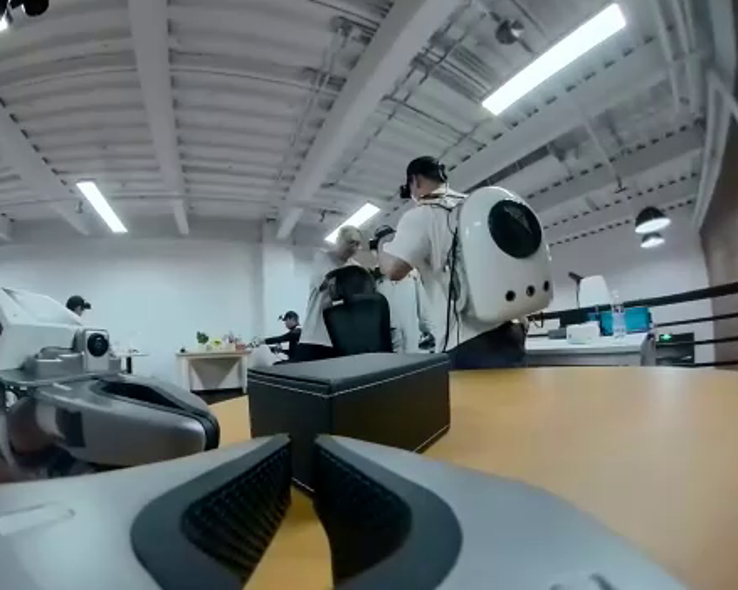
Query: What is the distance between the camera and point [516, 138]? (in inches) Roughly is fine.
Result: 104 in
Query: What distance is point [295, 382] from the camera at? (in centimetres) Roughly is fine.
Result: 19 cm
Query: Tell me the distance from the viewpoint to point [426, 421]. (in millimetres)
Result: 277 mm
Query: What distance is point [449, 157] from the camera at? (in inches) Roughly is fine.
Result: 126 in
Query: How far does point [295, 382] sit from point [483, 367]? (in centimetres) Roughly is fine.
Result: 85 cm
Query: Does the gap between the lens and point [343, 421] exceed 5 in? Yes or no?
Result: yes
